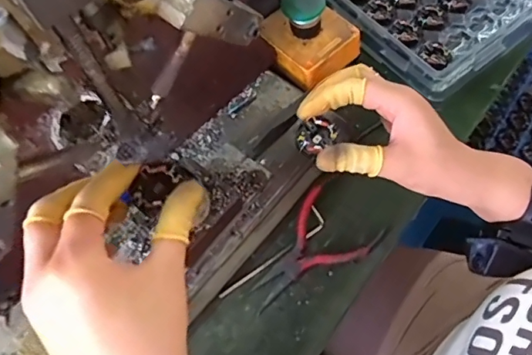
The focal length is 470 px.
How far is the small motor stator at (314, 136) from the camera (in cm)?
33.7
